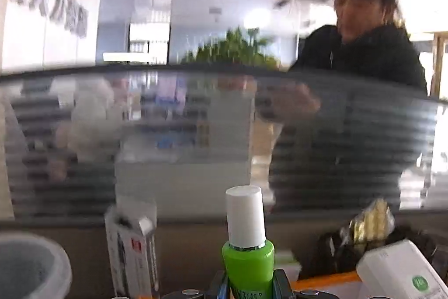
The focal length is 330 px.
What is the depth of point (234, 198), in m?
0.12
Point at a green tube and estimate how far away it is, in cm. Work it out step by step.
Pixel: (248, 269)
Edges: (227, 276), (272, 276)
Size in pixels = 272 − 227 = 45 px
Actual size ≈ 1.7 cm
Depth = focal length × actual size / size in pixels = 330 × 1.7 / 45 = 12.5 cm
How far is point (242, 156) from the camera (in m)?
0.45
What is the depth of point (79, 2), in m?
2.86
